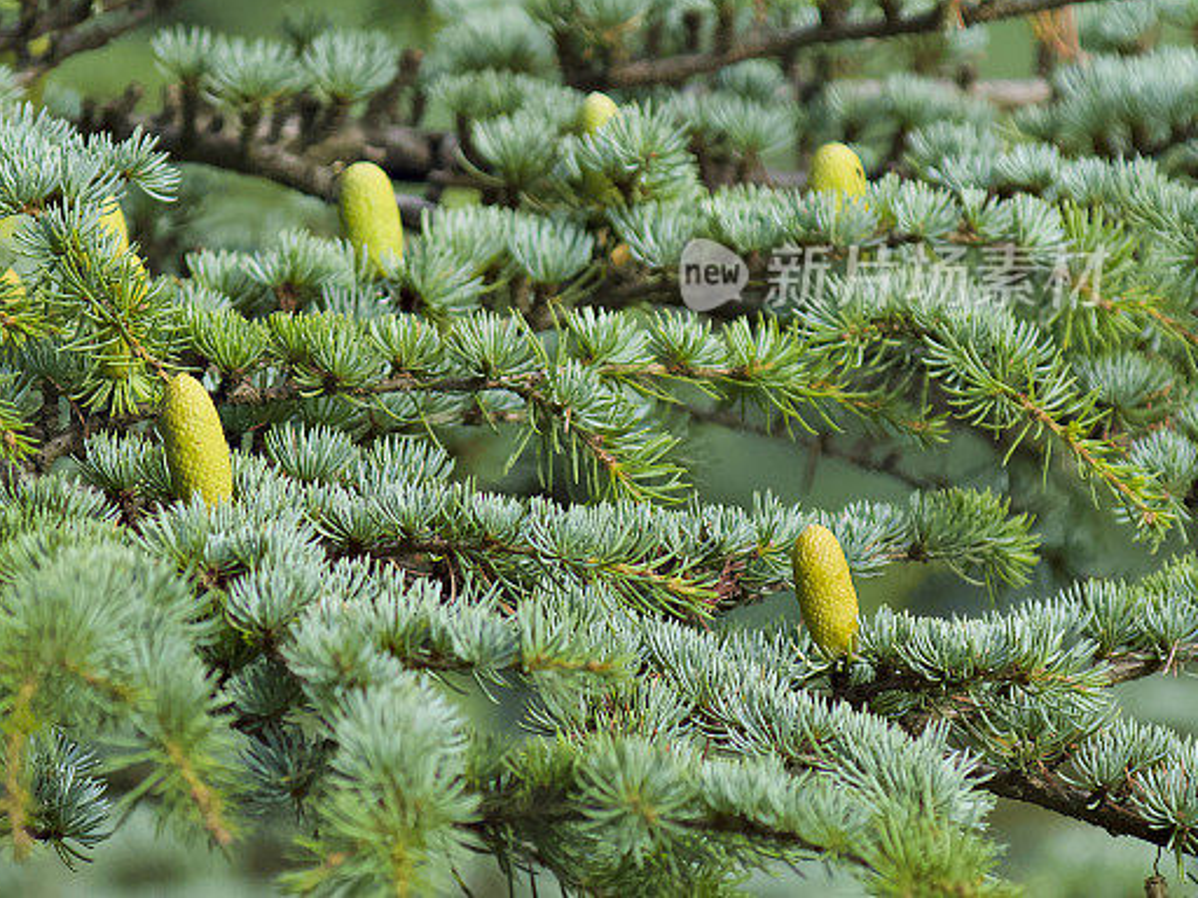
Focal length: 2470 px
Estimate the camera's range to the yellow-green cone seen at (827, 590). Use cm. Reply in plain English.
The estimated depth of the yellow-green cone seen at (827, 590) from the camera is 72.0 centimeters.

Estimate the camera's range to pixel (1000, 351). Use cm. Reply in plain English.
The estimated depth of pixel (1000, 351) from the camera is 77.7 centimeters.

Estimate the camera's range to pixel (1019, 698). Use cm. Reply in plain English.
The estimated depth of pixel (1019, 698) from the camera is 70.7 centimeters.

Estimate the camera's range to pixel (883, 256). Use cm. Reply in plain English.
The estimated depth of pixel (883, 256) from the camera is 83.8 centimeters.

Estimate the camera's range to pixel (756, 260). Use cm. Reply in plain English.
The estimated depth of pixel (756, 260) from the camera is 85.3 centimeters.

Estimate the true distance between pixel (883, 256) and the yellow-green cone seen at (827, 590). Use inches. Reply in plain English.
Taking depth into account, pixel (883, 256) and the yellow-green cone seen at (827, 590) are 6.3 inches apart.

